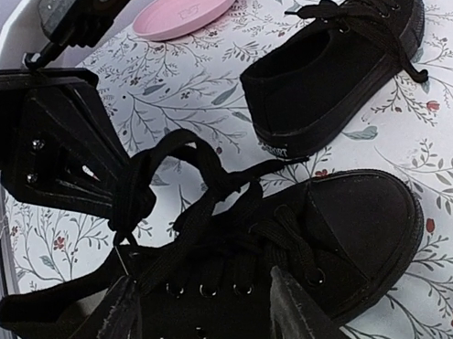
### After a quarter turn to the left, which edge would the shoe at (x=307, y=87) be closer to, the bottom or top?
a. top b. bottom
a

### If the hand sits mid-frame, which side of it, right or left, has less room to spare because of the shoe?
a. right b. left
a

